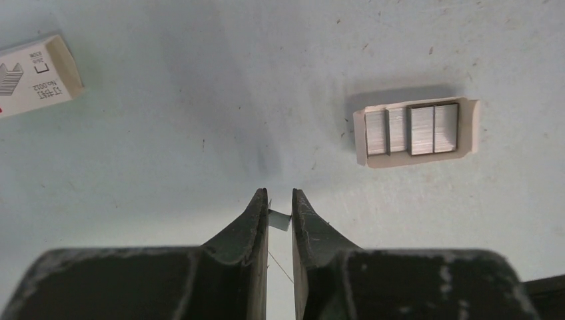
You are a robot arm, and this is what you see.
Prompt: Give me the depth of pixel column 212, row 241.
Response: The depth is 83 mm.

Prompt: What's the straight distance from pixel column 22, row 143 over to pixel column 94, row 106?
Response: They're about 56 mm apart.

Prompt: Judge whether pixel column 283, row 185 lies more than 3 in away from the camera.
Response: Yes

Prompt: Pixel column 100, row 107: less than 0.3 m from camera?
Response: Yes

